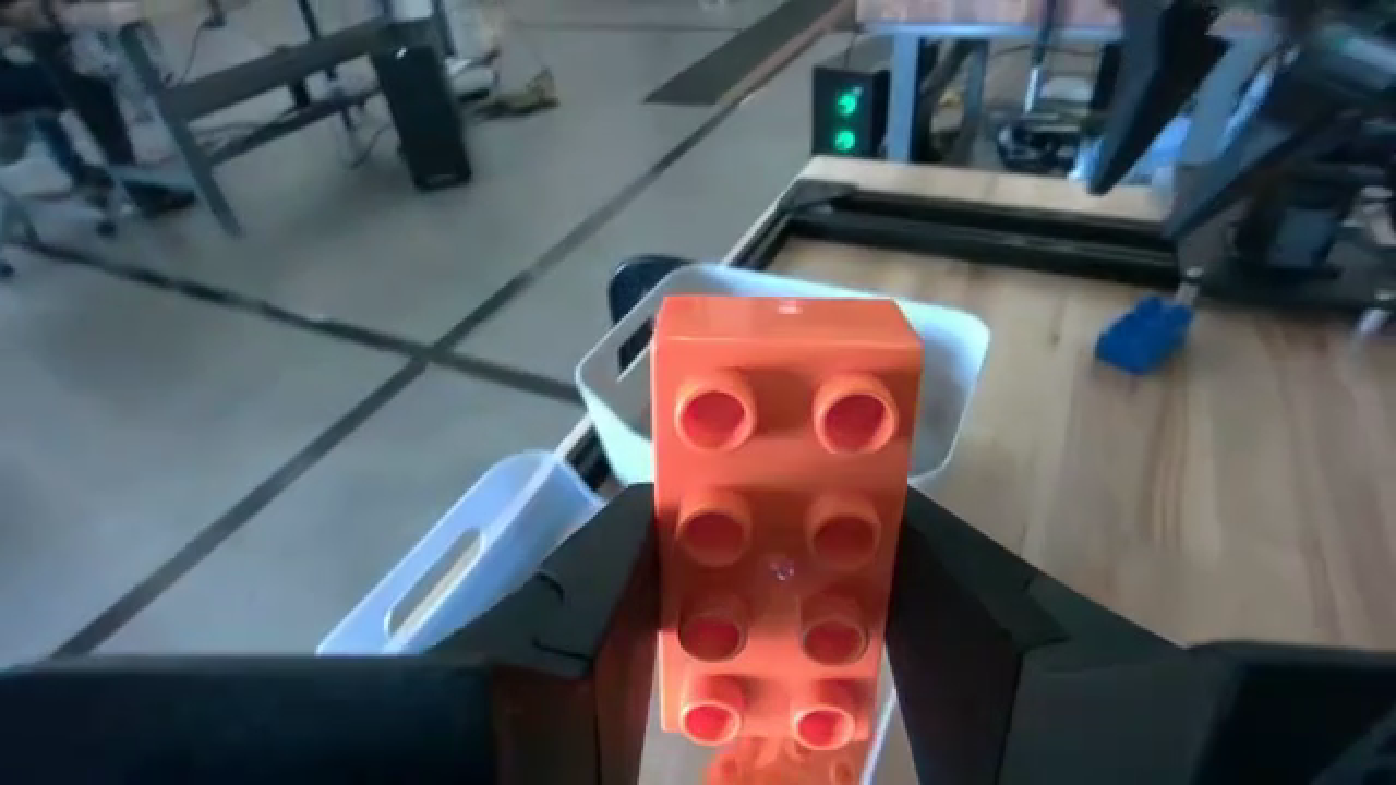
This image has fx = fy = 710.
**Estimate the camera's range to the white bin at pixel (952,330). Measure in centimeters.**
about 38.9 centimeters

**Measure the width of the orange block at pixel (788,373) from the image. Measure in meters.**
about 0.030 meters

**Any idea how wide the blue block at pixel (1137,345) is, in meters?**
about 0.040 meters

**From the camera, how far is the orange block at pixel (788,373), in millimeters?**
about 81 millimeters

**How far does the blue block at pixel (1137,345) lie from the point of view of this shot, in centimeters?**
about 45.5 centimeters

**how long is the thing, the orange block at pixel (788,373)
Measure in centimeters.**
about 6.2 centimeters

